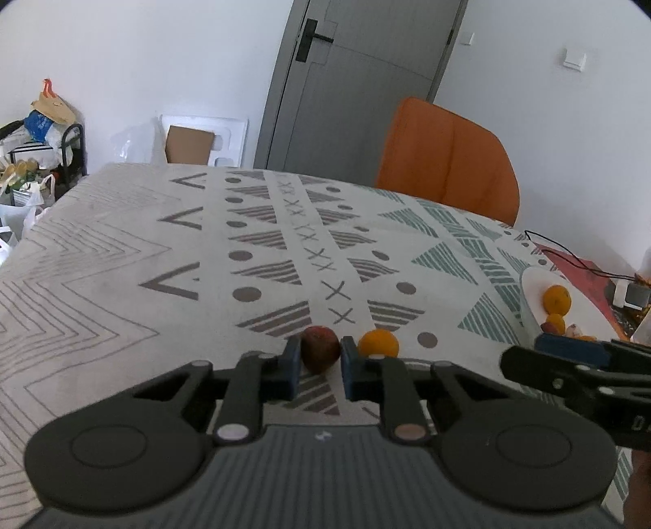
Tell me: the spot at pixel 483,46 or the spot at pixel 399,206, which is nearer the camera? -> The spot at pixel 399,206.
what is distance between the spot at pixel 399,206 and the spot at pixel 247,210
Report lengths in cm. -> 20.8cm.
What's the camera's distance to the spot at pixel 478,293 (cm)? -> 27.2cm.
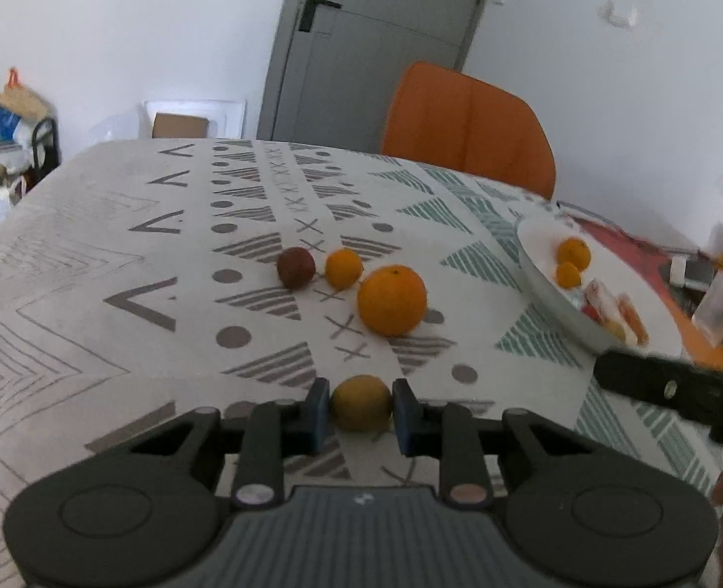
Tell me: the spot at pixel 178,234 or the spot at pixel 268,339, which is nearer the camera? -> The spot at pixel 268,339.
what is distance between the spot at pixel 542,57 and the spot at pixel 549,381
Report lengths in cm. -> 134.7cm.
What's the camera's distance to the spot at pixel 223,103 (cm)? -> 131.8cm.
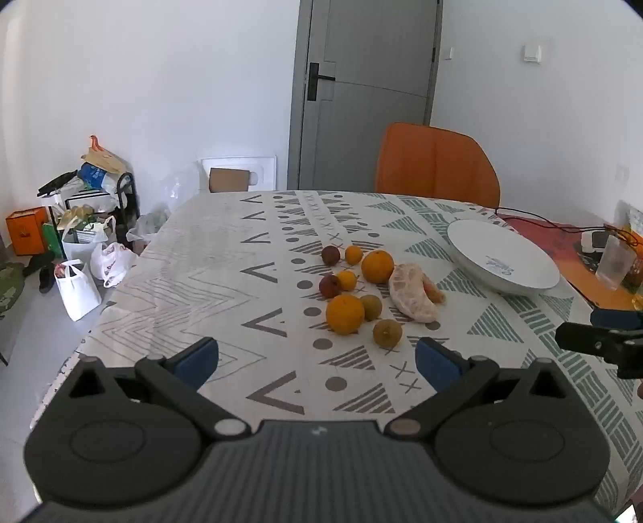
Tell me: the spot at pixel 210,449 or the spot at pixel 357,164, which is nearer the camera? -> The spot at pixel 210,449.
what is distance between the spot at pixel 210,449 and the spot at pixel 226,386
Report lengths in cm. -> 18.9cm.
What's the camera's distance to the spot at pixel 356,343 (cm)? -> 27.8cm.
